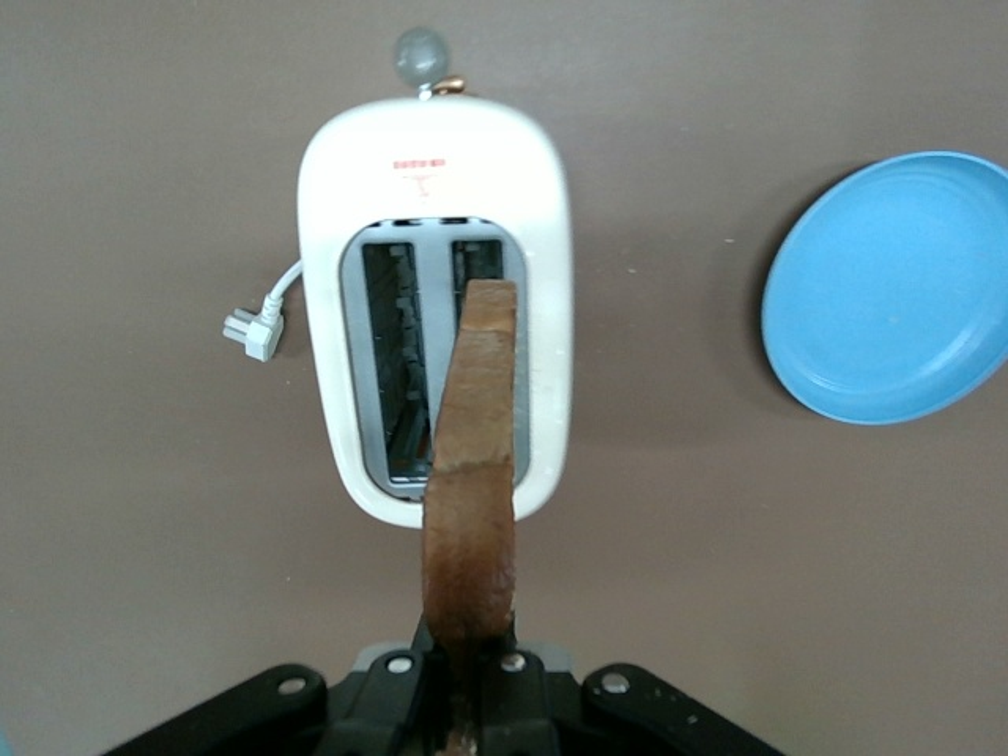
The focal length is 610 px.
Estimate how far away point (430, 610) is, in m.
0.126
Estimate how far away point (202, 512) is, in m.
0.527
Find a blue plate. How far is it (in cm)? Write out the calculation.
Position in the image: (887, 292)
Endpoints: (885, 161), (885, 422)
Apparent span = 422 - 161 = 261 px
True span ~ 19.6 cm
Depth = focal length * true span / apparent span = 610 * 19.6 / 261 = 45.8 cm
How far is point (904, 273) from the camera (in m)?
0.445
